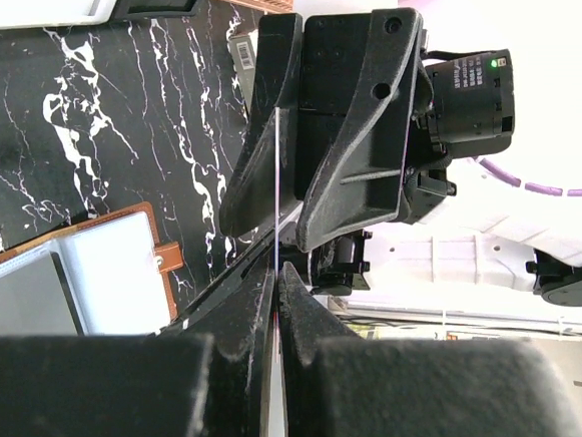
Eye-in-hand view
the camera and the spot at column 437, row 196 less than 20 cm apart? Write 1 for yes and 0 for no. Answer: 0
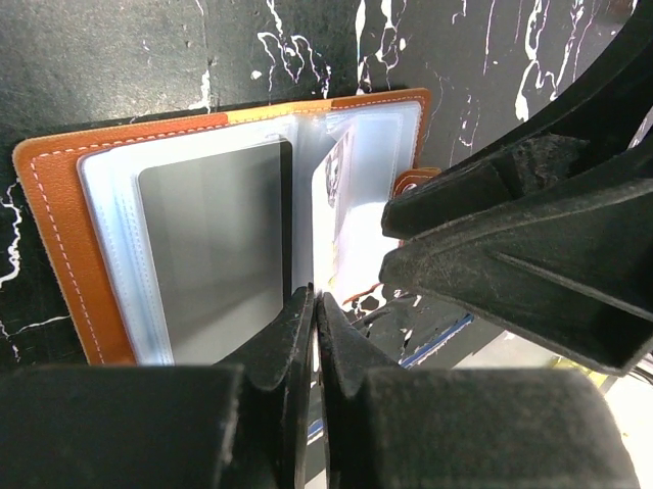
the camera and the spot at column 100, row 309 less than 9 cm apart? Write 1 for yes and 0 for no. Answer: 0
